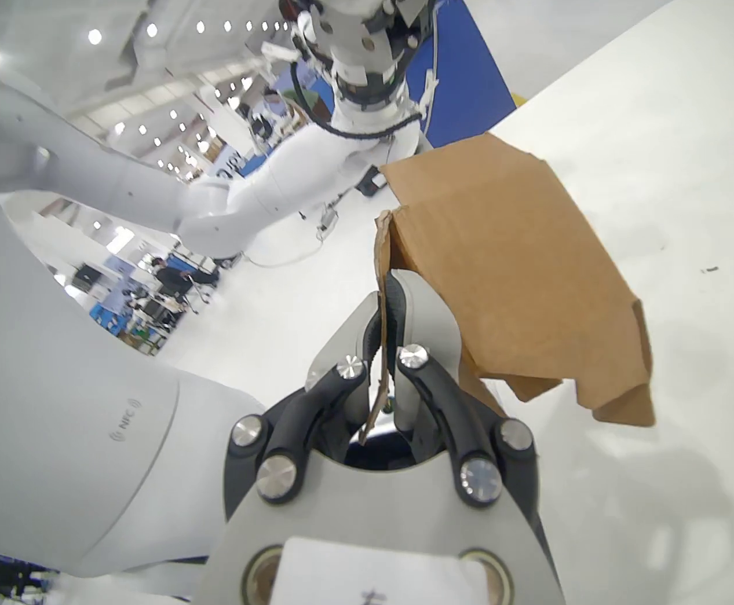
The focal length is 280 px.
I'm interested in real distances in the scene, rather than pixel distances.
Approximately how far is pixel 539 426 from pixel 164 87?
280.46 inches

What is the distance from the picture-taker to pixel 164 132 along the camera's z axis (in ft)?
16.534

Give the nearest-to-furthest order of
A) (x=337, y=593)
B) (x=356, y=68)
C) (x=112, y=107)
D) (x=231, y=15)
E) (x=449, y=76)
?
1. (x=337, y=593)
2. (x=356, y=68)
3. (x=449, y=76)
4. (x=112, y=107)
5. (x=231, y=15)

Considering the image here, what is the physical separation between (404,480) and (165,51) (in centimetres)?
710.7

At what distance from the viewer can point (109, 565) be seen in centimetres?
22.7

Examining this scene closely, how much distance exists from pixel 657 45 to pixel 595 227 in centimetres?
38.5

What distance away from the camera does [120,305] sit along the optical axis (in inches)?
185.17

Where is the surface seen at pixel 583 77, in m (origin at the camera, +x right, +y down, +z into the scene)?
(0.386, -0.400, 0.436)

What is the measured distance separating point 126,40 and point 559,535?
6667 mm

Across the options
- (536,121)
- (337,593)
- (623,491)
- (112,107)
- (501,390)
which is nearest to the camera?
(337,593)

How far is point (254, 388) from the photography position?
82.12 inches

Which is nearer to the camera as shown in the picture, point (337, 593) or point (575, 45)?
point (337, 593)

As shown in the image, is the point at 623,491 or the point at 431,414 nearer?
the point at 431,414

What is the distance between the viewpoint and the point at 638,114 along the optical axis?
1.067ft

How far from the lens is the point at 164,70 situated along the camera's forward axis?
4628 mm

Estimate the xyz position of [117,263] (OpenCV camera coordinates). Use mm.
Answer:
(-4341, -679, 4723)

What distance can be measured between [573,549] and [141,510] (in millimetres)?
351

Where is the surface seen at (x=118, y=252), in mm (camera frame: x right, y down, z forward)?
(-4374, -872, 4772)

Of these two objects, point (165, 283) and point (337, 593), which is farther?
point (165, 283)

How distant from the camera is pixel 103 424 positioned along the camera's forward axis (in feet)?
0.767

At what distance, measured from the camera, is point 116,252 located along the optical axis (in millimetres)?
4748

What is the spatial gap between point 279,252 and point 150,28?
4439 millimetres

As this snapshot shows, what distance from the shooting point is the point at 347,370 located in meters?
0.087
